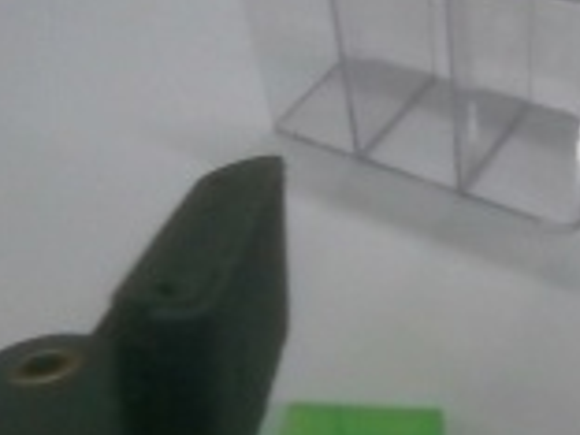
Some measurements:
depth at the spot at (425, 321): 239 mm
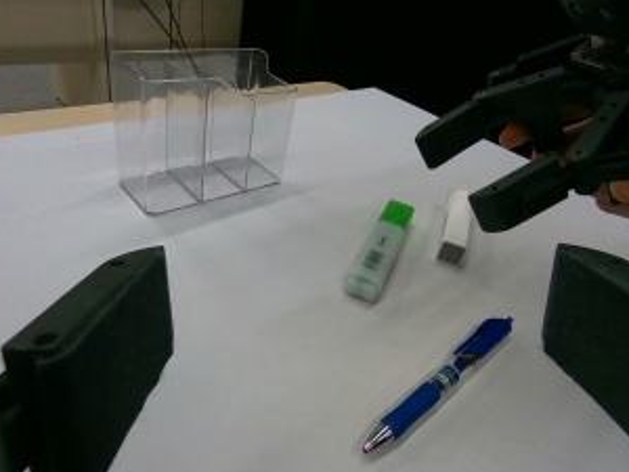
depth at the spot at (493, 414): 245 mm
